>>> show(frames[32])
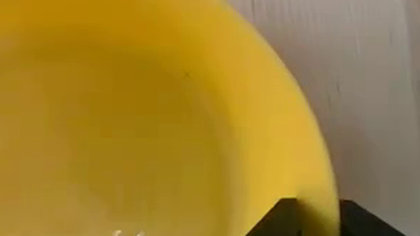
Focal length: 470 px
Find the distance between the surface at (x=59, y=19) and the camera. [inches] 4.9in
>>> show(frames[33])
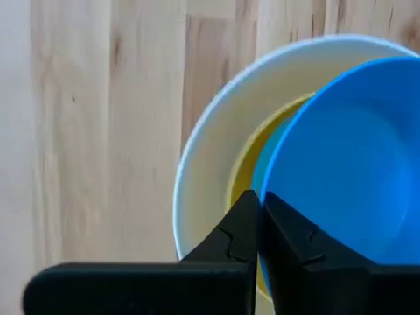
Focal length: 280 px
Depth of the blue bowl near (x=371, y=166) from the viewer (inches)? 5.4in
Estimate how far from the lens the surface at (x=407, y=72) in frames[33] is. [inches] 4.3in
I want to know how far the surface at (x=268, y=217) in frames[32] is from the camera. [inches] 3.6in
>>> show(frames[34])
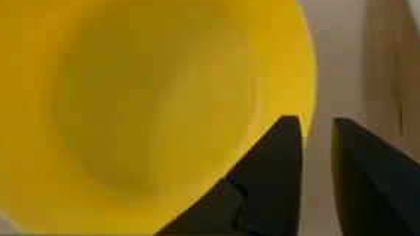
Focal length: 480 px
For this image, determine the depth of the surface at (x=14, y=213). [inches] 6.9in
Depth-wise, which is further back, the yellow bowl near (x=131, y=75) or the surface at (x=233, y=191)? The yellow bowl near (x=131, y=75)
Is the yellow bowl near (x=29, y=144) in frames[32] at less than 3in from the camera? No
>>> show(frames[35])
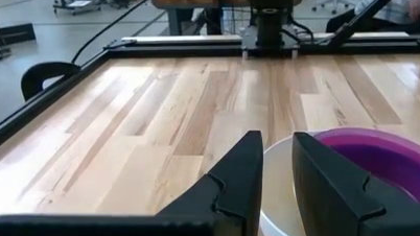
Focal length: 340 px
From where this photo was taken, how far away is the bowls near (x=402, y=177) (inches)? 10.7in
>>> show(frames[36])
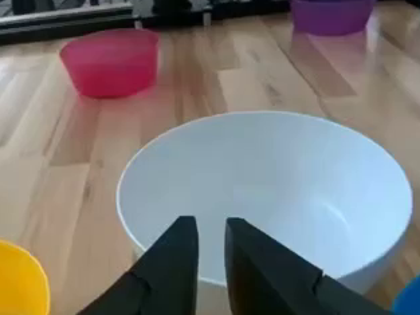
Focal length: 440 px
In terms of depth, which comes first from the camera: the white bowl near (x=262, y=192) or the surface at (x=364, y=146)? The surface at (x=364, y=146)
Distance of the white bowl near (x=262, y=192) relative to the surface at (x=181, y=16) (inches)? 18.8in
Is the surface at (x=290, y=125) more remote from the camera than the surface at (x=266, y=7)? No
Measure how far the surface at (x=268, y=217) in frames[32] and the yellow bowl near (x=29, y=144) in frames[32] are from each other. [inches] 3.0in
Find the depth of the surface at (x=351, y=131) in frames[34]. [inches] 3.7in
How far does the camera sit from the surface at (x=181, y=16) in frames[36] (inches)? 28.3in
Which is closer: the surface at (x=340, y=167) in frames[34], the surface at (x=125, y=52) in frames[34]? The surface at (x=340, y=167) in frames[34]
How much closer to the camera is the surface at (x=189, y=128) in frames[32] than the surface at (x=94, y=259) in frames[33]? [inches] 2.2in
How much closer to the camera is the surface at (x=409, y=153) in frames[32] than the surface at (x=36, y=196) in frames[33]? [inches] 1.9in
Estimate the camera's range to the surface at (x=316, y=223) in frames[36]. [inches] 11.9in
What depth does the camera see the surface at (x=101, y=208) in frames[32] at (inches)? 5.4in
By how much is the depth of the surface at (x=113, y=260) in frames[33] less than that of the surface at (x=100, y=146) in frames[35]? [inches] 11.3in
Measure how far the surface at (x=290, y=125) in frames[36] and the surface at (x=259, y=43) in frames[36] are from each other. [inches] 13.3in
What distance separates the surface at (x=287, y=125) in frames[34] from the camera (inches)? 3.9in
